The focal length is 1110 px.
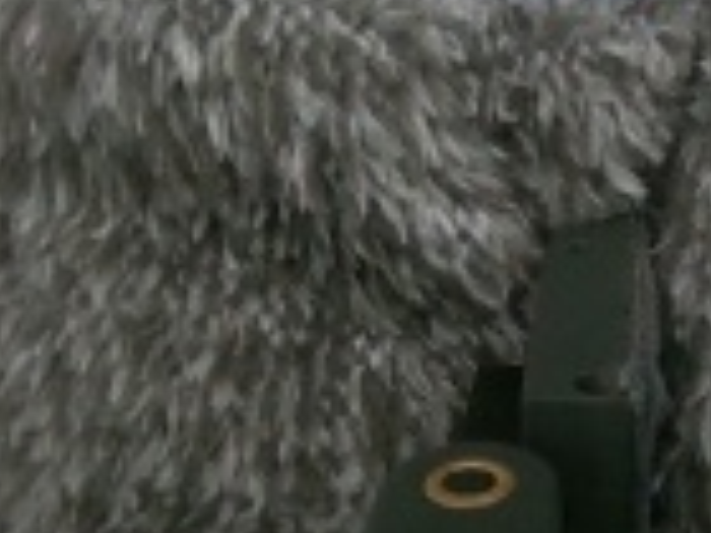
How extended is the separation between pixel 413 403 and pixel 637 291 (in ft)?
0.073

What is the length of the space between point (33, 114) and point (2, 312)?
1.8cm

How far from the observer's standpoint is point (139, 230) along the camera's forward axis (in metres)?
0.104

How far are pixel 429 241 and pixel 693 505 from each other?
30 millimetres

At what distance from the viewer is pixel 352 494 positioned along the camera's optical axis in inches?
3.62

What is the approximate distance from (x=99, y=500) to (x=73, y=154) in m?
0.030

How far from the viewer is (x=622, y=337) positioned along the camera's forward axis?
2.88 inches

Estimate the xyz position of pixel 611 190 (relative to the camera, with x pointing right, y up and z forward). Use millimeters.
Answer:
(21, 6, 89)

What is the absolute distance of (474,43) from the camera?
0.309 feet

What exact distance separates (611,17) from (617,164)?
13 millimetres

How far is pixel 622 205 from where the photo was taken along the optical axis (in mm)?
89

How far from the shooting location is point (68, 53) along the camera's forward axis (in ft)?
0.355

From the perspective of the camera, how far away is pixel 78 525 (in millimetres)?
99

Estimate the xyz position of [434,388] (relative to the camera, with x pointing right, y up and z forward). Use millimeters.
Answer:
(7, -10, 92)

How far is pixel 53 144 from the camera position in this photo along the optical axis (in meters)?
0.108

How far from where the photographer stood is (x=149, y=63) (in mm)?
103

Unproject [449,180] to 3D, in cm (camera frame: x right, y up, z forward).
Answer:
(0.8, 0.7, 9.3)

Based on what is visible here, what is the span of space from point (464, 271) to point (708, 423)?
2.4cm
